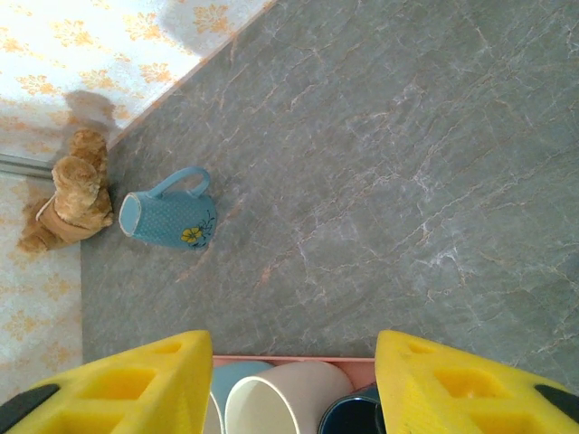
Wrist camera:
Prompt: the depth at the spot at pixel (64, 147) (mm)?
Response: 742

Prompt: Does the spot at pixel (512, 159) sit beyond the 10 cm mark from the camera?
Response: Yes.

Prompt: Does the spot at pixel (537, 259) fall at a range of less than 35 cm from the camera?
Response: Yes.

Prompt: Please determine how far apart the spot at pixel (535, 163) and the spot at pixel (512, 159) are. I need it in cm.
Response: 1.5

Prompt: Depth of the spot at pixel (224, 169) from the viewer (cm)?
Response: 49.1

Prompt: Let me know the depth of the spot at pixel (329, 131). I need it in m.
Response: 0.385

